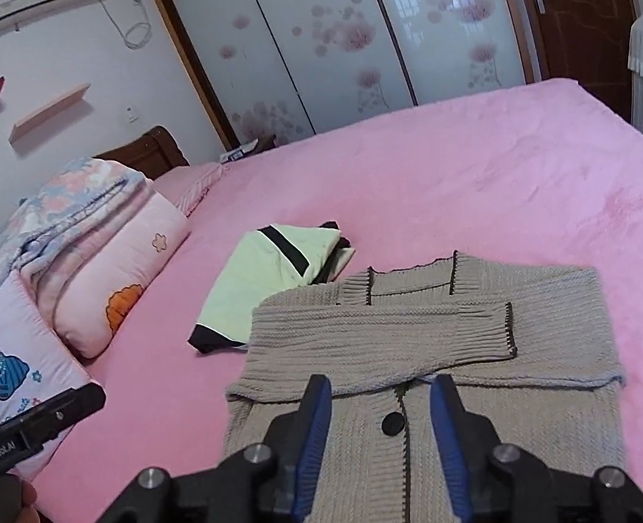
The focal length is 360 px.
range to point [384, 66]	1.953m
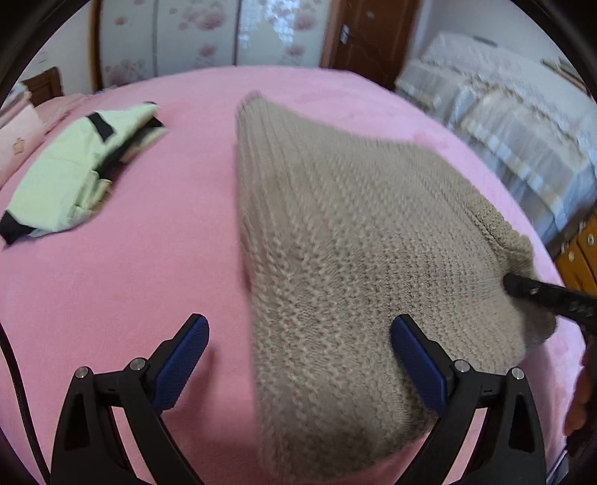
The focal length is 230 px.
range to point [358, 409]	0.085m
